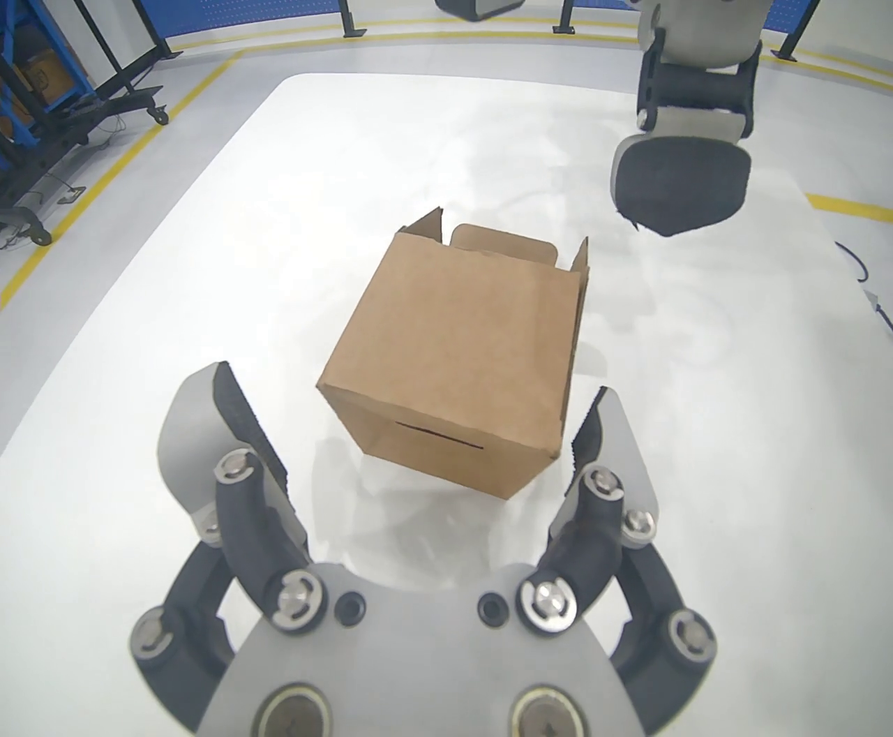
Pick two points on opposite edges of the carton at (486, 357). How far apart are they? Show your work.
Actual span: about 7.8 cm
Edge pixels: (347, 324), (570, 377)
Span in pixels = sqrt((570 - 347)^2 + (377 - 324)^2) = 229 px
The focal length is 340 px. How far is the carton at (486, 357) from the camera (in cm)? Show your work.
Distance = focal length * actual span / span in pixels = 340 * 7.8 / 229 = 11.6 cm
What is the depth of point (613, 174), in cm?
15.5
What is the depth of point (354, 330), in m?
0.12
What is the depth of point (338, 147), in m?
0.33
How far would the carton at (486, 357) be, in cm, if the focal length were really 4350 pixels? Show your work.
Distance = focal length * actual span / span in pixels = 4350 * 7.8 / 229 = 148.2 cm
